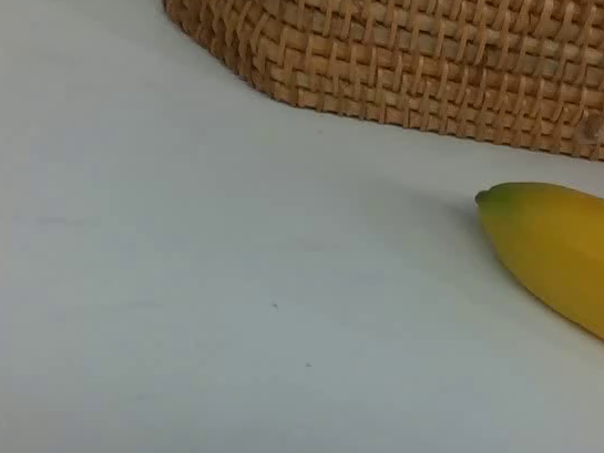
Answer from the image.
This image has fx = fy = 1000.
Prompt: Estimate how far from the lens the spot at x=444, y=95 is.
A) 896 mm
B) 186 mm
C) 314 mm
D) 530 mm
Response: C) 314 mm

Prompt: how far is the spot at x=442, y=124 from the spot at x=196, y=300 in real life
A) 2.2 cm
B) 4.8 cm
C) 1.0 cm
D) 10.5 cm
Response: D) 10.5 cm

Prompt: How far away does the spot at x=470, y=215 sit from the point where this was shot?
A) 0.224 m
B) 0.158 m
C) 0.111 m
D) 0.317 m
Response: D) 0.317 m

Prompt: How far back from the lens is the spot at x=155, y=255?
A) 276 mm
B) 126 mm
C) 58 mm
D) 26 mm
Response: A) 276 mm

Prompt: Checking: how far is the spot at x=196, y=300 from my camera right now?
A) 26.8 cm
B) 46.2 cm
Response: A) 26.8 cm

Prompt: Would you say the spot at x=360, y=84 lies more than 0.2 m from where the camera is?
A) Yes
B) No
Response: A) Yes

